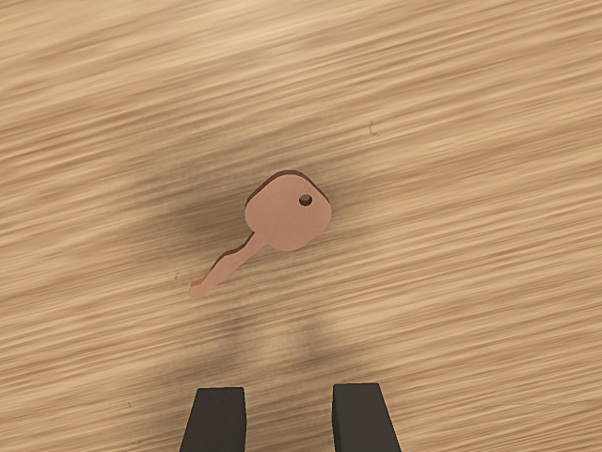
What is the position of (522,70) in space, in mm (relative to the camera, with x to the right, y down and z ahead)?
(62, -43, 127)

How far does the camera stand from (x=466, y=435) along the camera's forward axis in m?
0.211

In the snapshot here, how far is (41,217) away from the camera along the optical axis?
13.7cm

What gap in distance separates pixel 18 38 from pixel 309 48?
7.2cm

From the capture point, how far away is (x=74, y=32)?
0.370 ft

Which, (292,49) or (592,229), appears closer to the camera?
(292,49)

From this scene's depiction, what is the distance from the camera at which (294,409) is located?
191 millimetres

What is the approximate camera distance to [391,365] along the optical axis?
183mm

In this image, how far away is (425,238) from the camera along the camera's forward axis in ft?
0.503

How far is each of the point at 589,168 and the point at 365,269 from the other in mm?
78

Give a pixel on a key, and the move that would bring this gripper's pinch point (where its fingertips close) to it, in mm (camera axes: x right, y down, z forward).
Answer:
(273, 223), offset (-6, -38, 45)

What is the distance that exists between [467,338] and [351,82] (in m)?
0.112

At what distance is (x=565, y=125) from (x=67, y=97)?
142 mm

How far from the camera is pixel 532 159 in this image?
14.2 centimetres

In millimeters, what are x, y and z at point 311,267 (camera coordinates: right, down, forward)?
(4, 14, 155)

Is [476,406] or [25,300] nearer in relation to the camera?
[25,300]

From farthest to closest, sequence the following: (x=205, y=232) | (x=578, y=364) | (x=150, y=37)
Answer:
(x=578, y=364), (x=205, y=232), (x=150, y=37)

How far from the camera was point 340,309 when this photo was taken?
16.6cm
